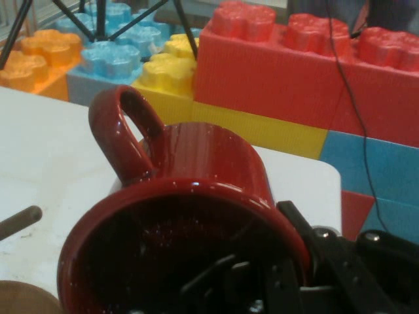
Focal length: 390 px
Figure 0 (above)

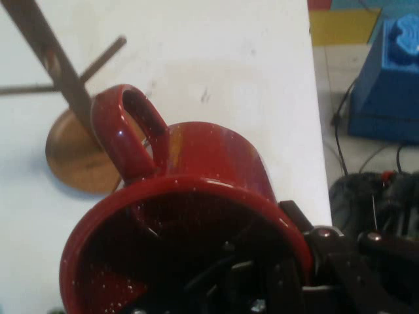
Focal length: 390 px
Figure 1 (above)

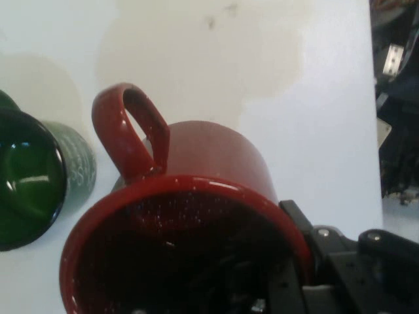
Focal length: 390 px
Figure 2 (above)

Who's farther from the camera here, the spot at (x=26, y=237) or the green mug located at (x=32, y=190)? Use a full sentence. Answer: Between the spot at (x=26, y=237) and the green mug located at (x=32, y=190), the more distant from the lens is the green mug located at (x=32, y=190).
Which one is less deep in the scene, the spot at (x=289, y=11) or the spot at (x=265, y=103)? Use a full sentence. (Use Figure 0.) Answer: In the comparison between the spot at (x=289, y=11) and the spot at (x=265, y=103), the closer to the camera is the spot at (x=265, y=103).
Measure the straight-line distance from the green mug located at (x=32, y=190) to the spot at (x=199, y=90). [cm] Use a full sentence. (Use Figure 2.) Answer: The estimated distance from the spot at (x=199, y=90) to the green mug located at (x=32, y=190) is 16.0cm.
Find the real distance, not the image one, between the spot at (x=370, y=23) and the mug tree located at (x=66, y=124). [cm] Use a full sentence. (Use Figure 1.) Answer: The spot at (x=370, y=23) and the mug tree located at (x=66, y=124) sit about 99.7cm from each other.
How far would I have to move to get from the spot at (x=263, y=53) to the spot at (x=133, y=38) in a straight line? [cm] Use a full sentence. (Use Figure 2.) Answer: Measured in 3D, the distance from the spot at (x=263, y=53) to the spot at (x=133, y=38) is 10.5cm.
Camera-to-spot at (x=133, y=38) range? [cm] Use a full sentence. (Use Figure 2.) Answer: From where the picture was taken, the spot at (x=133, y=38) is about 32.1cm away.
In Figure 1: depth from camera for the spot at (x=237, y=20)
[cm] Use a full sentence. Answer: The camera is separated from the spot at (x=237, y=20) by 61.1cm.
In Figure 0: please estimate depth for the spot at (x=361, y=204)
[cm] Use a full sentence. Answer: Measured from the camera, the spot at (x=361, y=204) is 91.9cm away.
